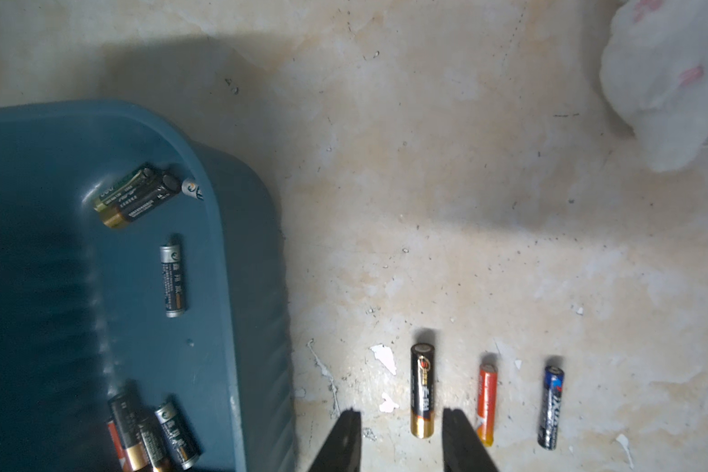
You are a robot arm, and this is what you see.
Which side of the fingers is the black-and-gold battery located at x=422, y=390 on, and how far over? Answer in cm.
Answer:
1.5 cm to the right
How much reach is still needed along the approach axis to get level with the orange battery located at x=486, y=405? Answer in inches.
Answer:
2.2 in
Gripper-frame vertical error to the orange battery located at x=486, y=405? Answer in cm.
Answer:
5.9 cm down
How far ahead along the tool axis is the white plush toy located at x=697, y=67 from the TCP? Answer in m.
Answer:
0.071 m
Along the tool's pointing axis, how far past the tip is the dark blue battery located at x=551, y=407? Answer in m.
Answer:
0.053 m
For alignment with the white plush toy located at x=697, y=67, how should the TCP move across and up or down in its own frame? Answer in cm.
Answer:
11.2 cm to the right, 9.6 cm up
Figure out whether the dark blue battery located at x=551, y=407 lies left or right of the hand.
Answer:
right
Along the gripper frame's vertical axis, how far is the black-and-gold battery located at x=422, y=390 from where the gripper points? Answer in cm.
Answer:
5.2 cm down
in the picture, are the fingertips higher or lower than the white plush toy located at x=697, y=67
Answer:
lower
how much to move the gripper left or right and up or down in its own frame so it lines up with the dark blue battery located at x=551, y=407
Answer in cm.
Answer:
8.5 cm to the right, 5.6 cm down
